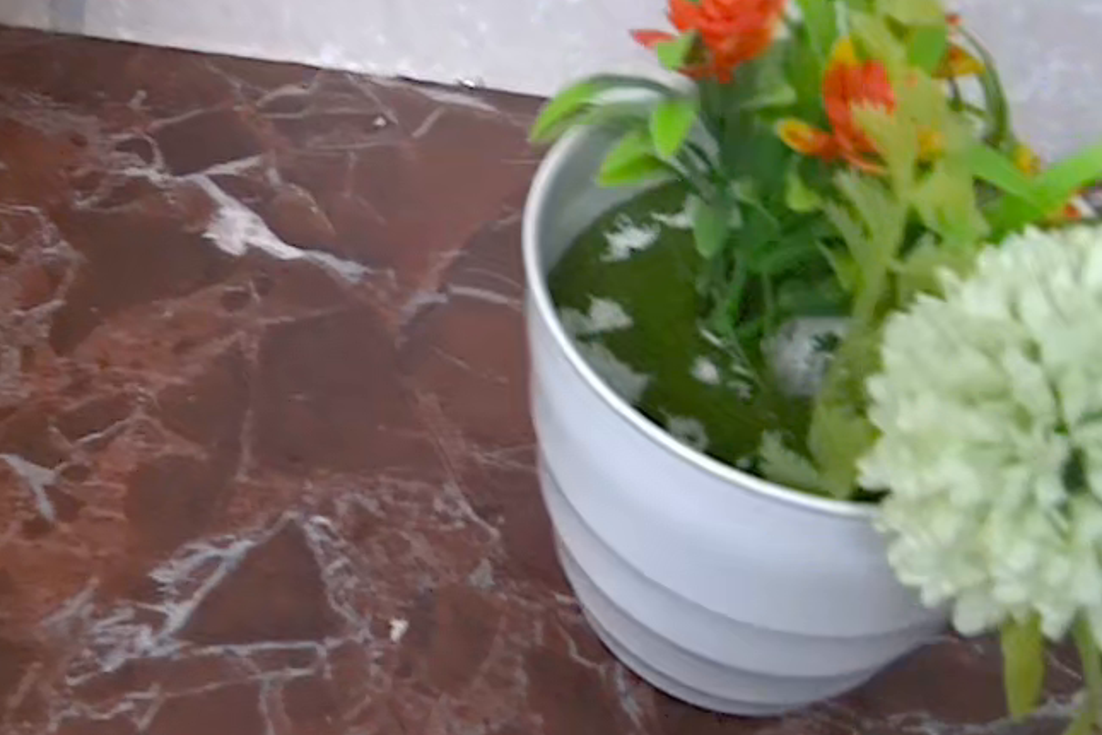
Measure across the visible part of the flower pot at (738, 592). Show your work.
Actual size ≈ 12.2 cm
Edges: (524, 272), (823, 699)
Apparent size = √((823 − 524)² + (699 − 272)²) = 521 px
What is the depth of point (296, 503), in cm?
35.1
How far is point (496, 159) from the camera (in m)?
0.455
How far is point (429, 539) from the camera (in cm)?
34.2
